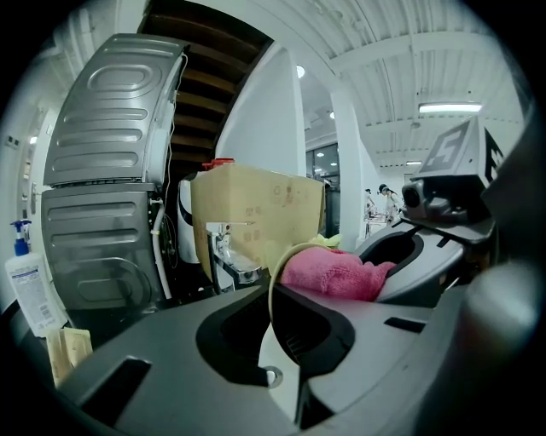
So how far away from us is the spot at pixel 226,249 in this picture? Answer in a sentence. Along the camera's viewing axis, the spot at pixel 226,249 is 246 mm out.
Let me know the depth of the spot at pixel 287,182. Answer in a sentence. The z-distance from the camera to the spot at pixel 287,182 is 454 mm.
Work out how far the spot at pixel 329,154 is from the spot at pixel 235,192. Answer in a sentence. As the crow flies, the spot at pixel 329,154 to the spot at pixel 235,192 is 4521 mm.
